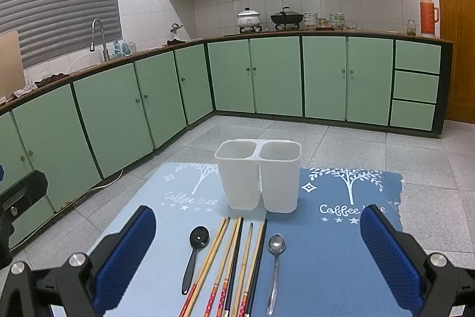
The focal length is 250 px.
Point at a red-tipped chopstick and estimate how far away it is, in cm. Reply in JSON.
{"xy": [211, 299], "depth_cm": 29.5}
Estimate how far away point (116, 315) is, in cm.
25.6
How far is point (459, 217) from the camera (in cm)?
91.2
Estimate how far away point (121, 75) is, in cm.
144.0
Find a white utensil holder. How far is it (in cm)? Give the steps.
Location: (245, 162)
Opposite edges: (219, 172), (299, 177)
Size in pixels = √((299 - 219)² + (177 - 172)²) = 80 px
Physical size ≈ 14.2 cm
Distance from the camera = focal length · physical size / size in pixels = 250 · 14.2 / 80 = 44.4 cm
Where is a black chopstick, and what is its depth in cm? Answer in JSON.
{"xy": [260, 246], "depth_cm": 38.8}
